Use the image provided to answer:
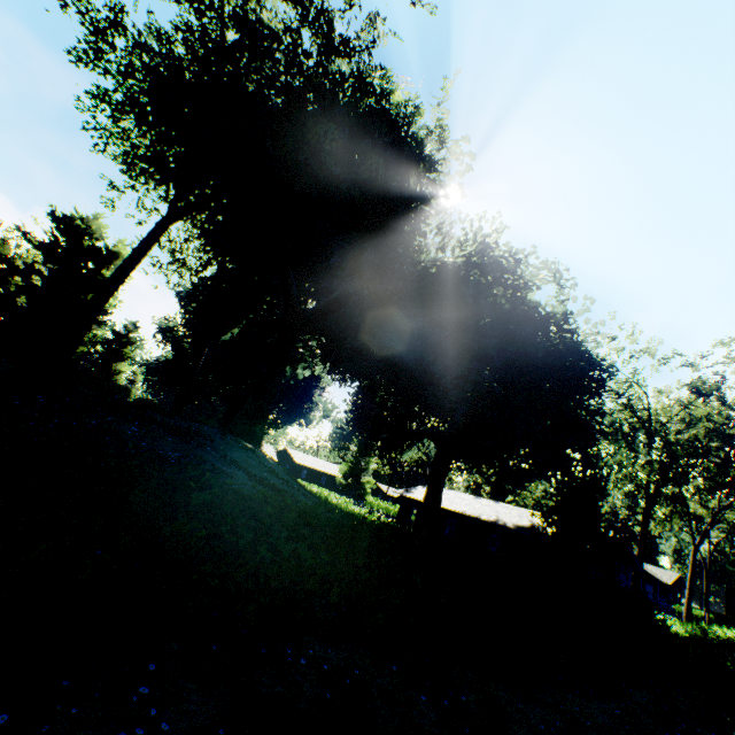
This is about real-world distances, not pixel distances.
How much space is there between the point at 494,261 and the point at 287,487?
18.7m

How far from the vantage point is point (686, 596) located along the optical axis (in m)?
34.7

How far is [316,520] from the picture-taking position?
648 cm

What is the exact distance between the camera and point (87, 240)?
43594 millimetres

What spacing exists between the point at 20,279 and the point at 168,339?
2181 centimetres

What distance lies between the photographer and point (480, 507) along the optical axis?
37.7m

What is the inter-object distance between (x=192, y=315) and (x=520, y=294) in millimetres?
47764

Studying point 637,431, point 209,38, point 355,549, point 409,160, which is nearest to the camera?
point 355,549

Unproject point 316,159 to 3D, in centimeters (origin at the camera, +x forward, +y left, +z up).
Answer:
(1991, 277, 1129)

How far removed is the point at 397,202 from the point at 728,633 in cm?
4517

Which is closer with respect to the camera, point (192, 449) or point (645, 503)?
point (192, 449)

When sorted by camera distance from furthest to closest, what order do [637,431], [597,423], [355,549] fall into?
[637,431] → [597,423] → [355,549]

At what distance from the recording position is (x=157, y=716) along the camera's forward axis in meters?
3.66

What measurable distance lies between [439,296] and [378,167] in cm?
1070

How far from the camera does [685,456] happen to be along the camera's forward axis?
3359 cm

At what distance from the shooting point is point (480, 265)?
78.8 feet

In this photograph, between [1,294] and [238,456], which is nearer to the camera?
[238,456]

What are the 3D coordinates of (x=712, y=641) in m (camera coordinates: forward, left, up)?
(28.44, -26.70, -21.19)

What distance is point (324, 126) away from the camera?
1374 cm

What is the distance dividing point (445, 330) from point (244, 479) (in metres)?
16.6

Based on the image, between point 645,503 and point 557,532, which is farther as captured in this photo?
point 645,503

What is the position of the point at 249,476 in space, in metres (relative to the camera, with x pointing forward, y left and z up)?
(13.73, 4.40, -4.05)

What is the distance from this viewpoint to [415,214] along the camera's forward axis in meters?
21.1
